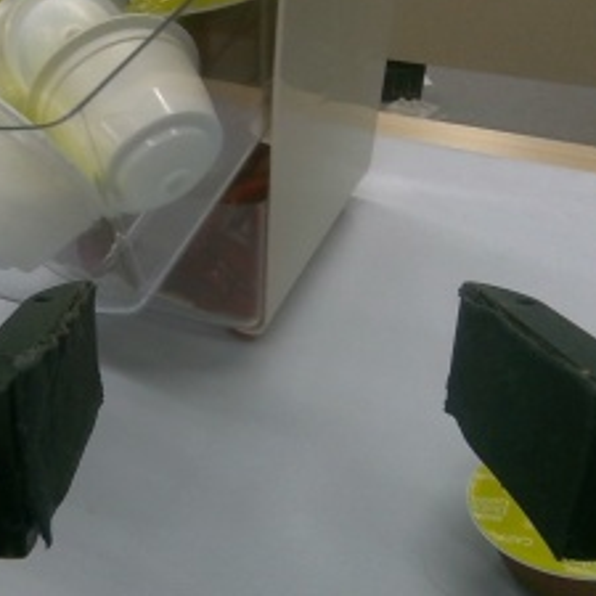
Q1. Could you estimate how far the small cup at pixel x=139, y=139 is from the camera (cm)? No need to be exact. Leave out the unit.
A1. 14

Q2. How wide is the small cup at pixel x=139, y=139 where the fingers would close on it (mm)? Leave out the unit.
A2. 46

